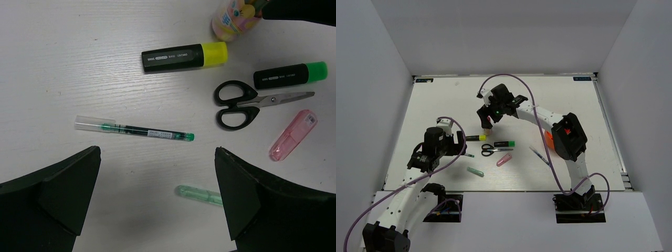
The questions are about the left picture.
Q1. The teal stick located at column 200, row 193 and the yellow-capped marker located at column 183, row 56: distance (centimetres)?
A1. Close to 16.5 centimeters.

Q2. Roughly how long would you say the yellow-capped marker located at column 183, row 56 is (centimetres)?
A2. That's around 10.5 centimeters.

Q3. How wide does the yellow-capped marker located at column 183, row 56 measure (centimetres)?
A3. Around 2.7 centimeters across.

